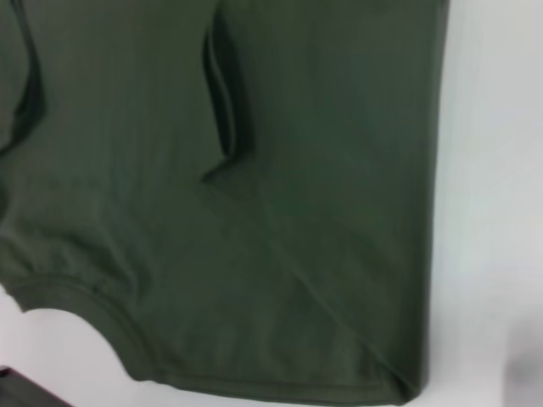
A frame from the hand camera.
the surface at (34, 284) or the surface at (208, 112) nearer to camera the surface at (208, 112)
What's the range from the camera to the surface at (404, 100)? Give it in centimetres. Roughly is fine. 23 centimeters
What's the depth to the surface at (369, 372)? Give it in centimetres. Roughly is fine. 24 centimeters
